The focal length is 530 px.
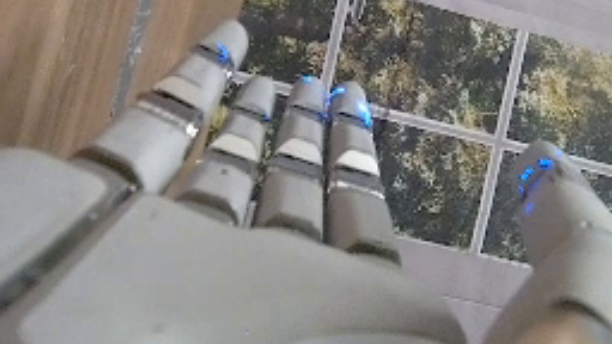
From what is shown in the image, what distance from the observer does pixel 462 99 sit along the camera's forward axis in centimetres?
55.3

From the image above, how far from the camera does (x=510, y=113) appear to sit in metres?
0.553

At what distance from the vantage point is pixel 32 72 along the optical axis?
218 millimetres

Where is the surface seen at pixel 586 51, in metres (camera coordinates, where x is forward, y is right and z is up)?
(0.539, 0.309, 0.122)

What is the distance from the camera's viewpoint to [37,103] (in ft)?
0.750

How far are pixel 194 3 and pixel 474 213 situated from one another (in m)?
0.357

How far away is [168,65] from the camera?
374 millimetres

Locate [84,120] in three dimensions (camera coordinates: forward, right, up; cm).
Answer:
(27.6, -10.5, 2.5)

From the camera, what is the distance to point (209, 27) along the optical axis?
439mm

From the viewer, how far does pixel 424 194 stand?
0.570 metres

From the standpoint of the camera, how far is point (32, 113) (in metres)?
0.228

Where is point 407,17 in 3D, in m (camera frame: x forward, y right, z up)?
(0.543, 0.110, 0.152)

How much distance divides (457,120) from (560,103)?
0.116m

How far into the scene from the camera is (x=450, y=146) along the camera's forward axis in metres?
0.561
